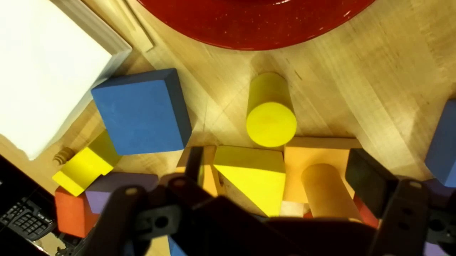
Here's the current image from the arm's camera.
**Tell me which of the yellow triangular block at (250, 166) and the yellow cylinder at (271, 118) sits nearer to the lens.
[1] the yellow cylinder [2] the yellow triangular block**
[1] the yellow cylinder

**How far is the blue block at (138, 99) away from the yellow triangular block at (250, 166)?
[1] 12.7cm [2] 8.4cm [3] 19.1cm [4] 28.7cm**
[1] 12.7cm

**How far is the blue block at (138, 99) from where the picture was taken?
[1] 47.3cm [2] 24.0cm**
[2] 24.0cm

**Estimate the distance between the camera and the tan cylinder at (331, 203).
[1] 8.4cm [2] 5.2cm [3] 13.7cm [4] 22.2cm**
[4] 22.2cm

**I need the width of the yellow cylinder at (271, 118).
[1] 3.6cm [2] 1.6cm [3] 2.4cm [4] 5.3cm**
[1] 3.6cm

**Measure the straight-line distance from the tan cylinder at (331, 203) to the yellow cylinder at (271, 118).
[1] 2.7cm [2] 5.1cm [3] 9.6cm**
[3] 9.6cm

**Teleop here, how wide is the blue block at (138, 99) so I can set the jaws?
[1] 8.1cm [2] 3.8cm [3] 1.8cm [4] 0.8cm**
[1] 8.1cm

